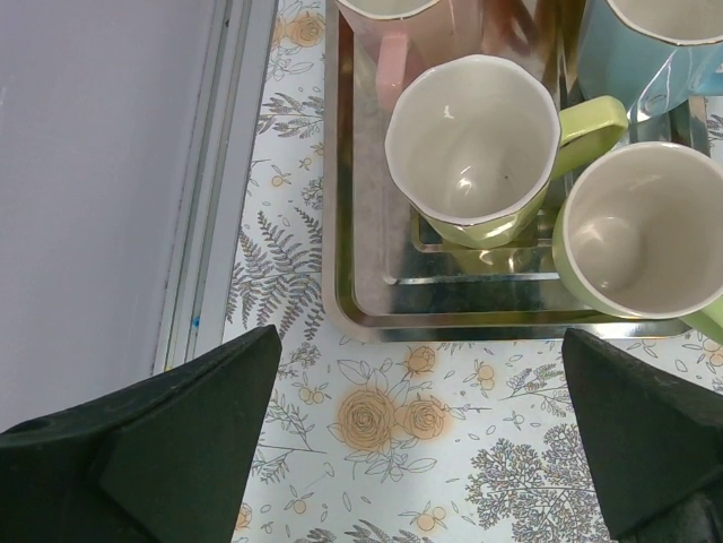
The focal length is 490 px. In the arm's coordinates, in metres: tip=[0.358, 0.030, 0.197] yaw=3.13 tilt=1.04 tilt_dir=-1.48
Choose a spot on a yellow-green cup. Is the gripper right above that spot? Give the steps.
Yellow-green cup: at (481, 141)
Going straight down, the gripper lands at: (468, 347)
Offset right in the image ≈ 0.012 m
Offset up in the image ≈ 0.132 m
Image right, in the arm's axes = (cos(yaw), sin(yaw)) = (cos(3.13), sin(3.13)) = (-1.000, 0.012)
Image up, in the arm's axes = (-sin(yaw), cos(yaw)) = (-0.012, -1.000)
Move = offset right × image right + offset up × image up = 0.012 × (-1.000, 0.012) + 0.132 × (-0.012, -1.000) = (-0.014, -0.132) m
Goal = tip + move = (0.358, 0.030) + (-0.014, -0.132) = (0.344, -0.102) m
Length of the move = √((-0.014)² + (-0.132)²) = 0.133 m
Lined up (within 0.02 m)? 0.133 ≥ 0.02, so no
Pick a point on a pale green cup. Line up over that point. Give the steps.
Pale green cup: at (651, 232)
Going straight down, the gripper lands at: (468, 347)
Offset right in the image ≈ 0.118 m
Offset up in the image ≈ 0.071 m
Image right, in the arm's axes = (cos(yaw), sin(yaw)) = (cos(3.13), sin(3.13)) = (-1.000, 0.012)
Image up, in the arm's axes = (-sin(yaw), cos(yaw)) = (-0.012, -1.000)
Move = offset right × image right + offset up × image up = 0.118 × (-1.000, 0.012) + 0.071 × (-0.012, -1.000) = (-0.119, -0.070) m
Goal = tip + move = (0.358, 0.030) + (-0.119, -0.070) = (0.239, -0.040) m
Length of the move = √((-0.119)² + (-0.070)²) = 0.138 m
Lined up before the move (within 0.02 m)? 0.138 ≥ 0.02, so no
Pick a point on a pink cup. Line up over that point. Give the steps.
Pink cup: at (415, 34)
Going straight down, the gripper lands at: (468, 347)
Offset right in the image ≈ -0.017 m
Offset up in the image ≈ 0.161 m
Image right, in the arm's axes = (cos(yaw), sin(yaw)) = (cos(3.13), sin(3.13)) = (-1.000, 0.012)
Image up, in the arm's axes = (-sin(yaw), cos(yaw)) = (-0.012, -1.000)
Move = offset right × image right + offset up × image up = -0.017 × (-1.000, 0.012) + 0.161 × (-0.012, -1.000) = (0.015, -0.161) m
Goal = tip + move = (0.358, 0.030) + (0.015, -0.161) = (0.373, -0.131) m
Length of the move = √(0.015² + (-0.161)²) = 0.162 m
Lined up before the move (within 0.02 m)? 0.162 ≥ 0.02, so no
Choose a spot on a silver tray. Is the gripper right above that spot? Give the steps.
Silver tray: at (415, 289)
Going straight down, the gripper lands at: (468, 347)
Offset right in the image ≈ -0.036 m
Offset up in the image ≈ 0.041 m
Image right, in the arm's axes = (cos(yaw), sin(yaw)) = (cos(3.13), sin(3.13)) = (-1.000, 0.012)
Image up, in the arm's axes = (-sin(yaw), cos(yaw)) = (-0.012, -1.000)
Move = offset right × image right + offset up × image up = -0.036 × (-1.000, 0.012) + 0.041 × (-0.012, -1.000) = (0.036, -0.041) m
Goal = tip + move = (0.358, 0.030) + (0.036, -0.041) = (0.394, -0.011) m
Length of the move = √(0.036² + (-0.041)²) = 0.055 m
Lined up (within 0.02 m)? 0.055 ≥ 0.02, so no
